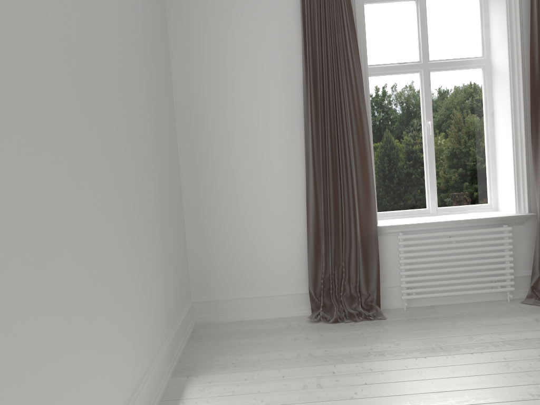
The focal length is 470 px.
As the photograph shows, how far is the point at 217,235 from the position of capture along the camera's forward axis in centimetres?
371

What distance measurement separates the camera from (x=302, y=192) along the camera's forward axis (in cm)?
370

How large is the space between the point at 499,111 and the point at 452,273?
56.1 inches

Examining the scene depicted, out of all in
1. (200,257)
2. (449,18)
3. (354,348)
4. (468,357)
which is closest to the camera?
(468,357)

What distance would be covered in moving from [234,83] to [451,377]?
251 cm

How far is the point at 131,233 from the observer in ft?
7.36

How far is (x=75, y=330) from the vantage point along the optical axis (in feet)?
5.04

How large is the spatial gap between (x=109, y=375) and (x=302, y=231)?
2140 mm

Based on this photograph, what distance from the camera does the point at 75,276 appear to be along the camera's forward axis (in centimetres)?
157

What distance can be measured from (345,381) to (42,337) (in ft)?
5.57

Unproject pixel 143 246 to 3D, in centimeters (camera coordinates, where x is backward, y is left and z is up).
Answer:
(-244, 66, -23)

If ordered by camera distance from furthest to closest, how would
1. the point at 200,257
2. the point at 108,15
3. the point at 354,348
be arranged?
the point at 200,257, the point at 354,348, the point at 108,15

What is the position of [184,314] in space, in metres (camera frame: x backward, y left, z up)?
(-3.35, 0.61, -0.80)

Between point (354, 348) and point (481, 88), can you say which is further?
point (481, 88)

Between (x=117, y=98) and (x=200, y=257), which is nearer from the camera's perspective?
(x=117, y=98)

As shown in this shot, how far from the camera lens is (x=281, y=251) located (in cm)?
372

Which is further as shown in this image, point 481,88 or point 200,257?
point 481,88

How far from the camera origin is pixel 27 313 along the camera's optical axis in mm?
1248

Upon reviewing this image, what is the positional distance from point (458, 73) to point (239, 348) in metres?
2.91

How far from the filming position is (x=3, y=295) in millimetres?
1145

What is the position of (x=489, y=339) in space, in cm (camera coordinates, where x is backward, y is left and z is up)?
(-294, -138, -86)

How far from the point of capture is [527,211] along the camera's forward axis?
3.72 meters

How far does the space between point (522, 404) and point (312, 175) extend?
2.01 metres
